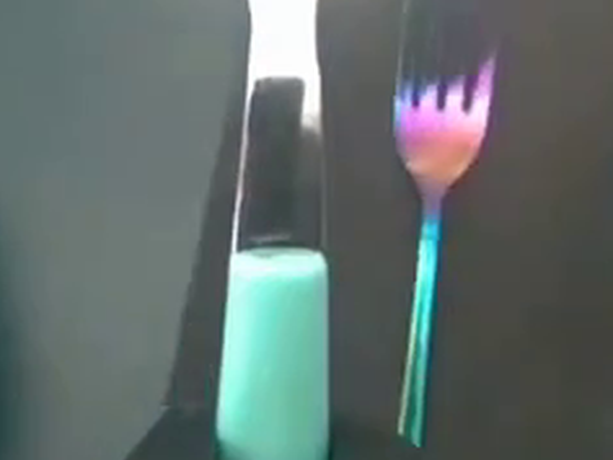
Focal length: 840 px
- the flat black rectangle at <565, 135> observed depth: 22.5 centimeters
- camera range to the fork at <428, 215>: 22.7 centimeters
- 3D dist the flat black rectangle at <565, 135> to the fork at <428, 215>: 3.9 centimeters
